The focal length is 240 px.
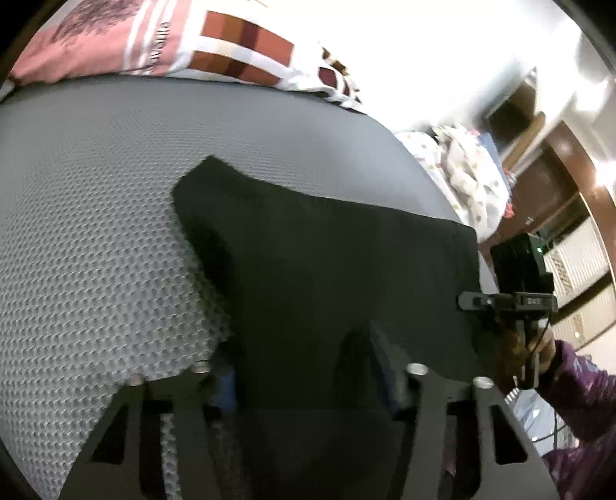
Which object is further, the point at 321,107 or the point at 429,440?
the point at 321,107

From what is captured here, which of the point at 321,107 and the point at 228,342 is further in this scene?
the point at 321,107

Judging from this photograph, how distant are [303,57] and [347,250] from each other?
0.388m

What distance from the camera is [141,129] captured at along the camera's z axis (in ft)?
0.491

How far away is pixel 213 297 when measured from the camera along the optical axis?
123 millimetres

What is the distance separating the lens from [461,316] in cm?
20.4

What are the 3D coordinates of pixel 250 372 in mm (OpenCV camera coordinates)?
(-29, 56, 105)

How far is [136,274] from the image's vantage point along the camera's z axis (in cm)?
10.4

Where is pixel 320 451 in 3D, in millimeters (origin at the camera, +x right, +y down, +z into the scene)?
(6, 99, 92)

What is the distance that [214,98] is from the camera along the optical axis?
23.2cm

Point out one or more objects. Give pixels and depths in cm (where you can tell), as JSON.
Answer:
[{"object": "grey honeycomb-textured bed", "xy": [96, 231]}, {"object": "black pants", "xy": [338, 269], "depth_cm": 15.6}]

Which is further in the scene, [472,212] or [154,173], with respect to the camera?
[472,212]

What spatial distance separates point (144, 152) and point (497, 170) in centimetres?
113.4

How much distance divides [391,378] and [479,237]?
39.73 inches

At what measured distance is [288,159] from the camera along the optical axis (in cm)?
23.4

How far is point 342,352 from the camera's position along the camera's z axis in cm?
13.0

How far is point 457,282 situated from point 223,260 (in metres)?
0.233

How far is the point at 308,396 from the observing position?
0.110m
